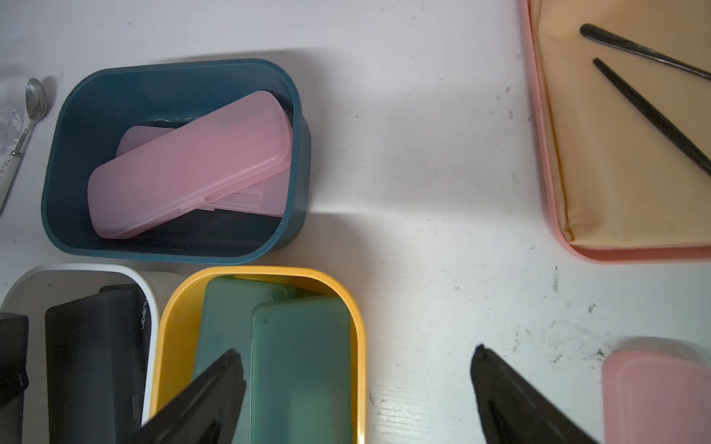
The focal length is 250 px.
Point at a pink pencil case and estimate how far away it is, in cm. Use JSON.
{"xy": [216, 156], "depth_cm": 23.7}
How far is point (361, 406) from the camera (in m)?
0.167
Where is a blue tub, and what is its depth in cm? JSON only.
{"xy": [156, 94], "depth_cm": 27.0}
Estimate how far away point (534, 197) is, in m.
0.230
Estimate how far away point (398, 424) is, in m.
0.223
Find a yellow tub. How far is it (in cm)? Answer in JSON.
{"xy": [179, 330], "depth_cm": 20.2}
